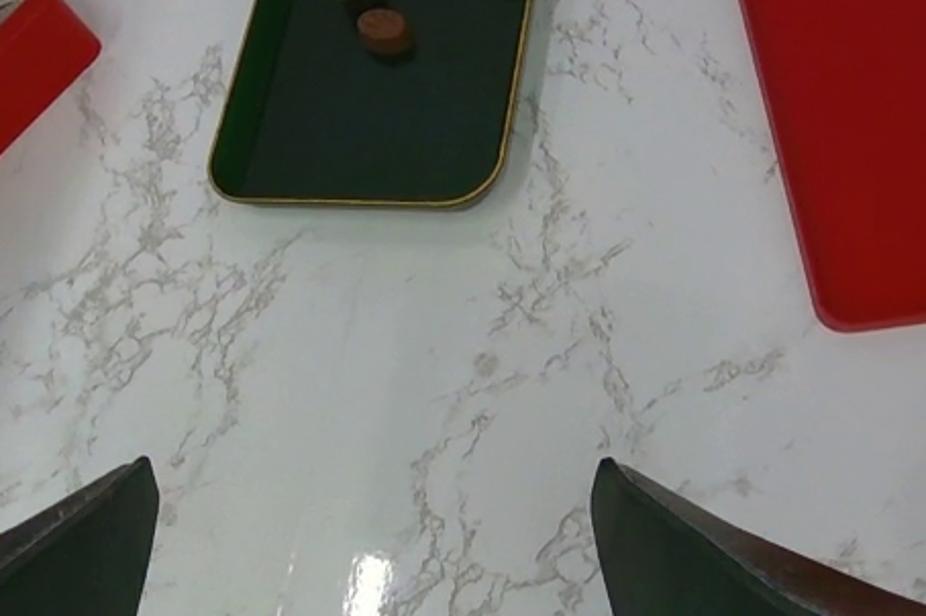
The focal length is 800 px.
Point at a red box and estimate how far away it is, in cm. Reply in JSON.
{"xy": [5, 84], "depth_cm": 54.5}
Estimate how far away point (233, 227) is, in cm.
49.1
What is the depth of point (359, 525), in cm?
40.7
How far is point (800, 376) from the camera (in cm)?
36.5
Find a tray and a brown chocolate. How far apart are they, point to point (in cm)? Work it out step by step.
Tray: at (327, 125), depth ≈ 49.2 cm
Brown chocolate: at (386, 33), depth ≈ 48.0 cm
Offset across the image ≈ 6.4 cm
Depth offset = 49.2 - 48.0 = 1.2 cm
Straight-line distance = √(offset across the image² + depth offset²) = √(6.4² + 1.2²) = 6.5 cm
